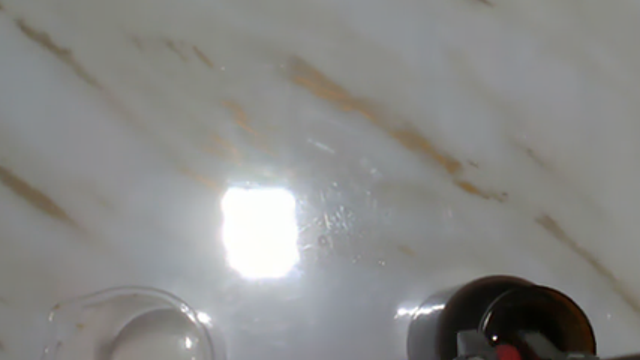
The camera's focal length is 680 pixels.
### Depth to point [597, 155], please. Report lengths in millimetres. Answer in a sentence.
It's 353 mm away.

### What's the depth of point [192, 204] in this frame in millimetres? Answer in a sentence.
I'd estimate 336 mm.

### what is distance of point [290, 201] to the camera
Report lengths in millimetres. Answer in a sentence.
Its depth is about 339 mm.

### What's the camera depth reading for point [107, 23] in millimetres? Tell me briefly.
Somewhere near 354 mm.

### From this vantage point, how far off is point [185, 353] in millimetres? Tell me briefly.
Maybe 319 mm.

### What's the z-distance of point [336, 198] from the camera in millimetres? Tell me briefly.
Approximately 340 mm.

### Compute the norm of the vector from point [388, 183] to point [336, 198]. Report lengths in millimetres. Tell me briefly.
approx 28 mm

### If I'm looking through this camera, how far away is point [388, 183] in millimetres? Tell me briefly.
Close to 344 mm.

